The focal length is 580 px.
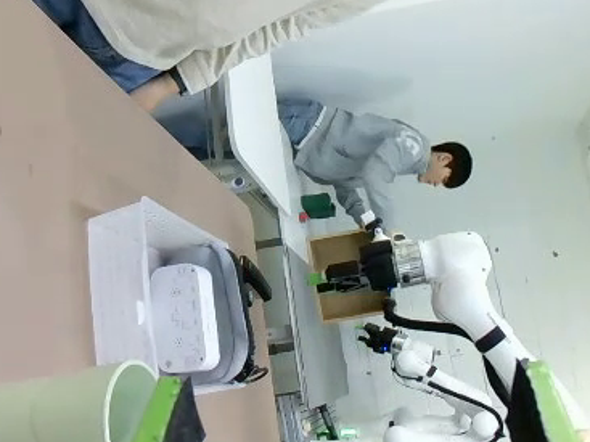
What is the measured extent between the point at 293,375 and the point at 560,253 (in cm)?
209.5

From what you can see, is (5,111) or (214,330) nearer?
(5,111)

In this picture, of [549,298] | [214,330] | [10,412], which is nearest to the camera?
[10,412]

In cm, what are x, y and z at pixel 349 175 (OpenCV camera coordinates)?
(24.3, -20.0, 258.5)

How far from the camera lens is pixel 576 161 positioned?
348.1cm

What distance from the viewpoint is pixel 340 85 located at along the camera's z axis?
2988 mm

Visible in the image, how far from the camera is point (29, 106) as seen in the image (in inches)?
20.70

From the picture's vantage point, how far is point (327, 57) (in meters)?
2.742

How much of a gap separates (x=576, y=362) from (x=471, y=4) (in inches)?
84.99

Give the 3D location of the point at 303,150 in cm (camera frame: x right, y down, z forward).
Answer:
(3.5, -31.4, 258.1)

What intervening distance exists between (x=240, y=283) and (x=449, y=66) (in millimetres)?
2410

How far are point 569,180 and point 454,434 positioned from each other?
84.18 inches

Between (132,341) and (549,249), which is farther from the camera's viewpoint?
(549,249)

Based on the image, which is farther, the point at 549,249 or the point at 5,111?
the point at 549,249

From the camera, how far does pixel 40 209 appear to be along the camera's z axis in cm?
52.2

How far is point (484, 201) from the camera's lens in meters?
3.551

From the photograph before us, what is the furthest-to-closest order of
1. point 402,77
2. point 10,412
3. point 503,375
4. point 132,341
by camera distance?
point 402,77, point 503,375, point 132,341, point 10,412

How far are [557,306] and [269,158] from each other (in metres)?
2.419

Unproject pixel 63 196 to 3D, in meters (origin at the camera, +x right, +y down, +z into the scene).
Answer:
(-0.239, -0.024, 0.569)

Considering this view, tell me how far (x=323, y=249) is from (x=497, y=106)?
1586 mm

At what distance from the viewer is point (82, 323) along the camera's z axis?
55.8 cm

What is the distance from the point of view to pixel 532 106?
3.258 meters

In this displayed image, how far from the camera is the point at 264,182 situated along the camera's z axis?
1.536 m
